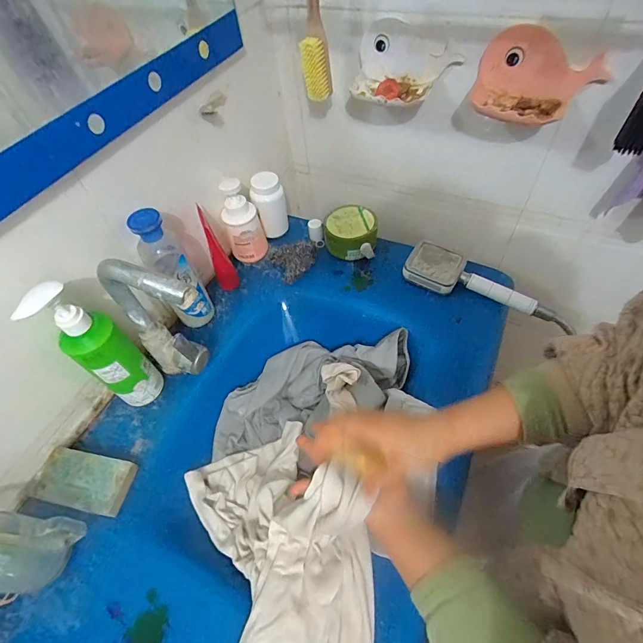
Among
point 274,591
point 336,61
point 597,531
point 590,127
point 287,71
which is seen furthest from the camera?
point 287,71

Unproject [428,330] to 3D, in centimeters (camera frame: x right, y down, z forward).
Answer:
(18.1, 1.6, 62.5)

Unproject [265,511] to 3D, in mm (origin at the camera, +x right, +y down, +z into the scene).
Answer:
(-77, 261, 509)

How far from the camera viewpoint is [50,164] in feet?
1.286

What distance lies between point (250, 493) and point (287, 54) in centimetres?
73.2

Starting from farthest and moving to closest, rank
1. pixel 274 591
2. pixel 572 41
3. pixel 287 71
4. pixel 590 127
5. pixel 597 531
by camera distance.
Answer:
pixel 287 71
pixel 590 127
pixel 572 41
pixel 274 591
pixel 597 531

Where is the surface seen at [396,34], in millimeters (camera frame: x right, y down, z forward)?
(110, -422, 545)

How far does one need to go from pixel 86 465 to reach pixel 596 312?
0.918 m

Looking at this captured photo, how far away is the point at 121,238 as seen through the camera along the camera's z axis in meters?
0.503

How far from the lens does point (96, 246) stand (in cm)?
48.4

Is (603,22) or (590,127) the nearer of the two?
(603,22)

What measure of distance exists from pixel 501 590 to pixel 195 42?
714mm

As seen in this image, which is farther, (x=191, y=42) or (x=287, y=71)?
(x=287, y=71)

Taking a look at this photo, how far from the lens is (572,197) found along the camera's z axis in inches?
23.93

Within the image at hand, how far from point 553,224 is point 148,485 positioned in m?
0.779

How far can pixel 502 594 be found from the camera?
0.316m

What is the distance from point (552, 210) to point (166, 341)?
2.196 feet

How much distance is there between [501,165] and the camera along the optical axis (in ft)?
2.035

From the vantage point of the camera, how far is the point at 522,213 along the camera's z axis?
2.188 feet

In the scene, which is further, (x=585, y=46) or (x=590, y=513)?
(x=585, y=46)

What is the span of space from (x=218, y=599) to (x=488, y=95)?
768mm

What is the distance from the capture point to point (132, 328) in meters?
0.524

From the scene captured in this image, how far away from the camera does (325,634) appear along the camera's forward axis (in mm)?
390
